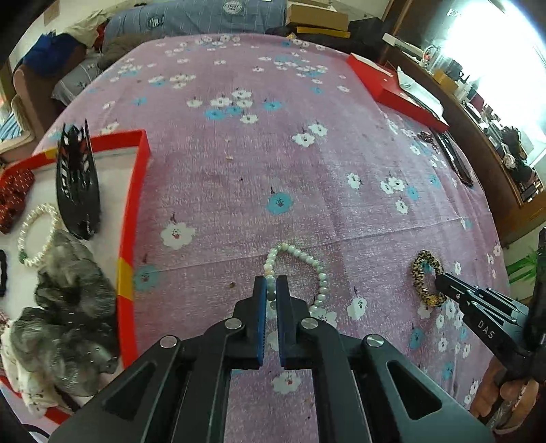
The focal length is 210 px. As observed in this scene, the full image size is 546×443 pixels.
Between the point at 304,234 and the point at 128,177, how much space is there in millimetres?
169

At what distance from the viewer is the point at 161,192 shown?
16.4 centimetres

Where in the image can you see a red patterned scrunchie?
[12,198]

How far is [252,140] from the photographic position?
8.21 inches

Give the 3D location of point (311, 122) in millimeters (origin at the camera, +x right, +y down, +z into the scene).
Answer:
(50, -136, 243)

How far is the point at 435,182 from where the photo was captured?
0.845ft

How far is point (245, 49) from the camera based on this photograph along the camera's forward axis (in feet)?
1.125

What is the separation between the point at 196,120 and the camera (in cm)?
20.9

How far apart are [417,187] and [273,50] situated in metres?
0.426

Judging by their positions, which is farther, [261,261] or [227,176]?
[227,176]

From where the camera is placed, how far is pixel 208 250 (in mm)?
152

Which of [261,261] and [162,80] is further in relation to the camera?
[162,80]

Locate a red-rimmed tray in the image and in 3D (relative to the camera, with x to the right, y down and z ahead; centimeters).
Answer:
[135, 204], at (-11.0, -1.8, 14.3)

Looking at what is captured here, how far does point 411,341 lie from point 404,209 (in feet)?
0.491

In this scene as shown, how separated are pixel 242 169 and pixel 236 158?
0.016m

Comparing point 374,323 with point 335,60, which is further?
point 335,60

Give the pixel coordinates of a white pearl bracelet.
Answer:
(310,261)

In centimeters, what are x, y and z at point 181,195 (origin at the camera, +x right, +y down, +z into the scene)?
(-7.7, -2.7, 16.6)

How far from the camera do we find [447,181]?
27.2cm

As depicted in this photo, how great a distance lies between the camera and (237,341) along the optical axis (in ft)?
0.227
